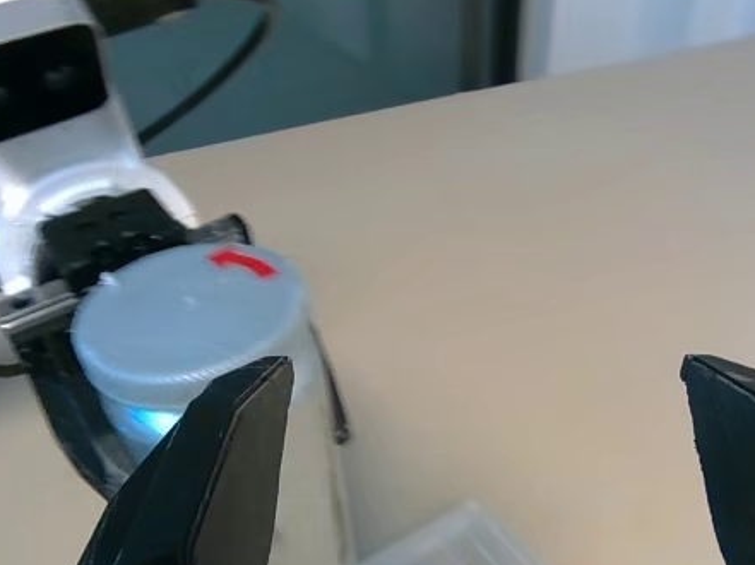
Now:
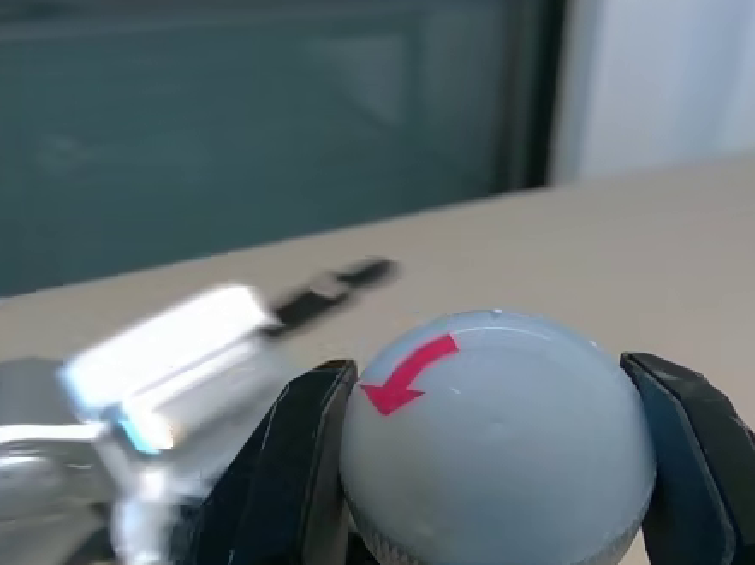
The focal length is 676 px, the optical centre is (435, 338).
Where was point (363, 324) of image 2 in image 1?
[309, 205]
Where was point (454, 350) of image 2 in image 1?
moved
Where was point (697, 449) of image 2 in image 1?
on the gripper
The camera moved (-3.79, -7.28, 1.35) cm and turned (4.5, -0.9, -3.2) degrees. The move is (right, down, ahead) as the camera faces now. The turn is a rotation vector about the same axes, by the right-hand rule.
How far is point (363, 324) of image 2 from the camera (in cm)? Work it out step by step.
Match in image 1: (309, 205)
Lens distortion: small
With the camera's turn undone = (309, 205) rotated by (-4.5, 0.9, 3.2) degrees = (327, 253)
Disparity in y = 253 - 324 = -71 px
Pixels from centre = 253 - 338 = -85 px
Depth = (focal length × move down - pixels from centre × move ahead) / disparity = (676 × (-7.28) - (-85) × 1.35) / (-71) = (-4921.28 - (-114.75)) / (-71) = -4806.53 / (-71) = 67.7 cm
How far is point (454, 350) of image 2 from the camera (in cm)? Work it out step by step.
Match in image 1: it moved, so can't triangulate
Depth ≈ 11.6 cm
